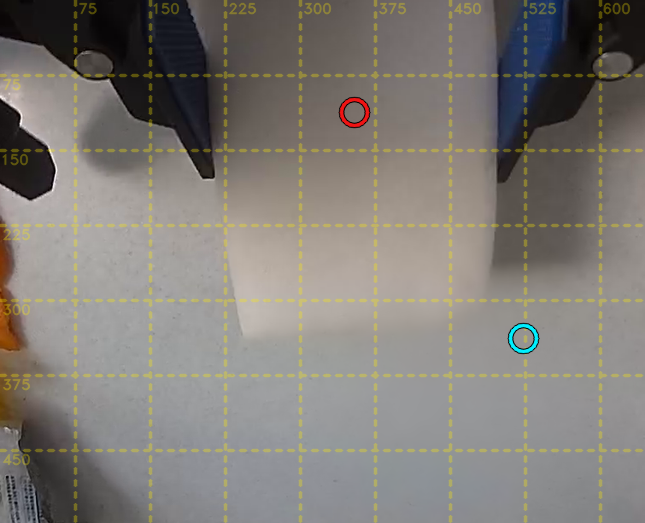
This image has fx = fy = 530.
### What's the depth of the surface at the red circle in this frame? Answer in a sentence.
The depth is 0.101 metres.

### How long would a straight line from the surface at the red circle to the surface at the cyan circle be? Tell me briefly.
approx 0.098 metres

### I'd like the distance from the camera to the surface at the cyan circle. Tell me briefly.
Looks like 0.159 metres.

